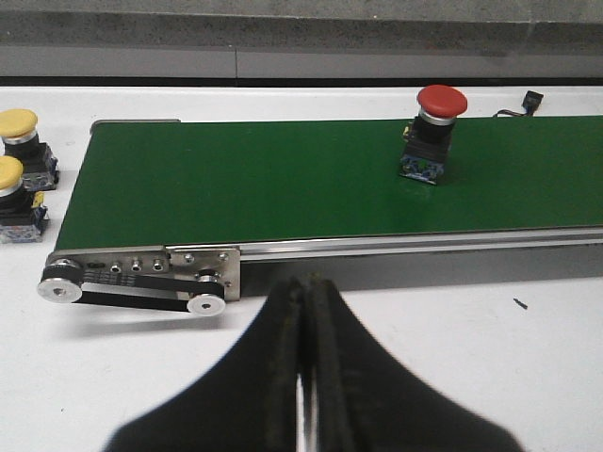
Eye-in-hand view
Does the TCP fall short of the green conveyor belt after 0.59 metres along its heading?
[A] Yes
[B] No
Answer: [B] No
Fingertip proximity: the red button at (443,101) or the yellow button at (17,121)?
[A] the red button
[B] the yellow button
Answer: [A] the red button
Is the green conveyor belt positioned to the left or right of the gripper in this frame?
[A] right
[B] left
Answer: [B] left
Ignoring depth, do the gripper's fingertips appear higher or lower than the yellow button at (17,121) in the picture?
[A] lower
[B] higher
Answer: [A] lower
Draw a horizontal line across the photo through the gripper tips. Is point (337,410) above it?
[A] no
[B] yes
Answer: [A] no
